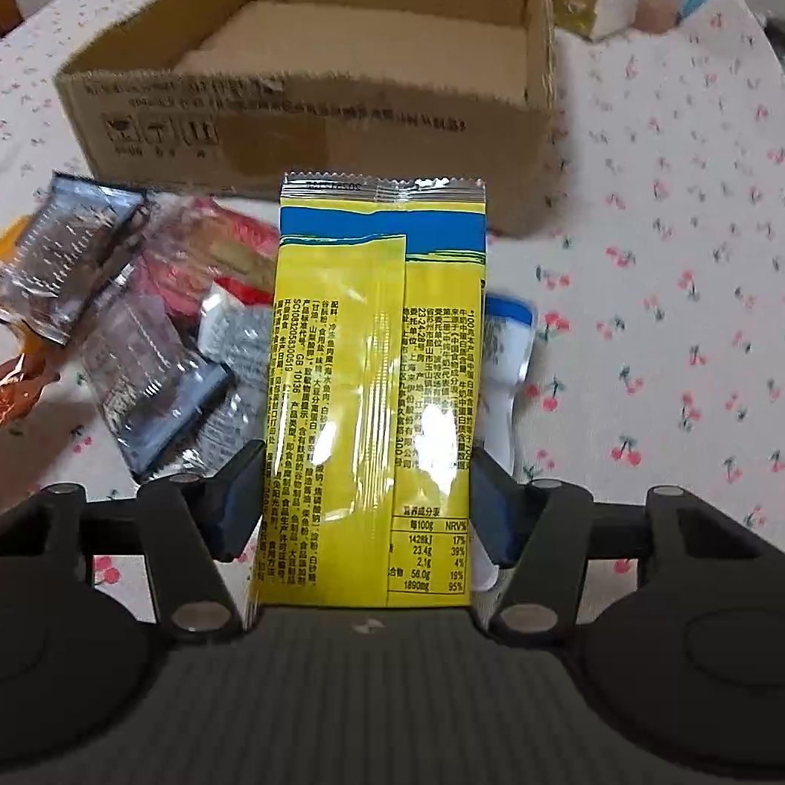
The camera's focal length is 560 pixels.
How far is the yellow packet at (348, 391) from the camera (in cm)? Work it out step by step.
True size: about 5.3 cm
Endpoints: (268, 387), (476, 398)
Size in pixels = sqrt((476 - 268)^2 + (398 - 387)^2) = 208 px
Depth = focal length * true size / size in pixels = 560 * 5.3 / 208 = 14.3 cm
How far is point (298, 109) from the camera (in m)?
0.232
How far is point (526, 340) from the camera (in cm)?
20.3
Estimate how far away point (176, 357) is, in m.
0.204
